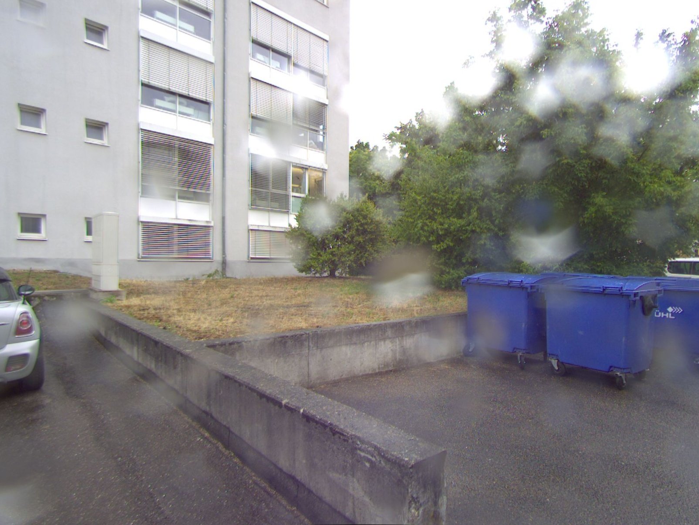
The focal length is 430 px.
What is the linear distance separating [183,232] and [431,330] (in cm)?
1267

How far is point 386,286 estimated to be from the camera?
11743mm

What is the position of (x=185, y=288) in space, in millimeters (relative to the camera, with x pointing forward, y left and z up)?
(10674, 4018, -601)

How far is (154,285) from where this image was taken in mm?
10888

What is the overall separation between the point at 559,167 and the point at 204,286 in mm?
9368

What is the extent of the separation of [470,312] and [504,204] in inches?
256

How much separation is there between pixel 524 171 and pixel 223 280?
29.9 feet

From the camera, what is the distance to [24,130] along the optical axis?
1312cm

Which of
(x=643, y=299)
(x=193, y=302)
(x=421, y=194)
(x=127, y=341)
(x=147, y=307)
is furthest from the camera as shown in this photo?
(x=127, y=341)

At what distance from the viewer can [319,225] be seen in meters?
15.6

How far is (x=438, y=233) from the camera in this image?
11946 mm

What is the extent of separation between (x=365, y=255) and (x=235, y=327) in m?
11.5

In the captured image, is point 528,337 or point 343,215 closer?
point 528,337

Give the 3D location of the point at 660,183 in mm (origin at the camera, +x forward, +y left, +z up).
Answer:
(8990, -6678, 1627)

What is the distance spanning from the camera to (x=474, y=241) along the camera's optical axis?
11239mm

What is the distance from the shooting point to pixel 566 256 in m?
10.9

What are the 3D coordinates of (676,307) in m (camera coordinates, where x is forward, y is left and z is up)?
(6.17, -4.82, -0.64)

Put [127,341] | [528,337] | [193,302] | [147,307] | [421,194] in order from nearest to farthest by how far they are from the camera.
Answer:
[528,337] < [147,307] < [193,302] < [421,194] < [127,341]

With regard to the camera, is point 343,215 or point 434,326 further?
point 343,215

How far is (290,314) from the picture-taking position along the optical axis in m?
6.37

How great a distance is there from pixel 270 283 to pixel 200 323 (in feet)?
24.9

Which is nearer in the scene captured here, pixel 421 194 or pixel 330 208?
pixel 421 194

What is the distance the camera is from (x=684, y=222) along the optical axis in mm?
12764
